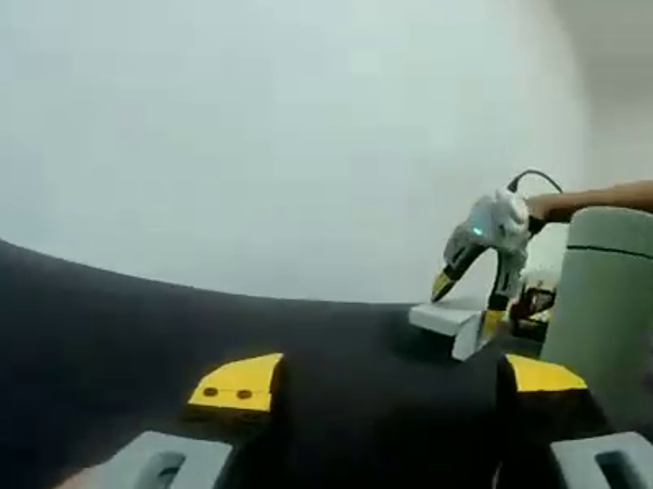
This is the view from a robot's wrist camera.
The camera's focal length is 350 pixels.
1. Guess how far point (x=331, y=252) is from the lens. Use m. Digits only.
0.669
2. Guess how far point (x=321, y=350) is from the lens. Use m. Digits only.
0.367
3. Guess how far point (x=434, y=108) is from the lens. Use m. Digits only.
0.785
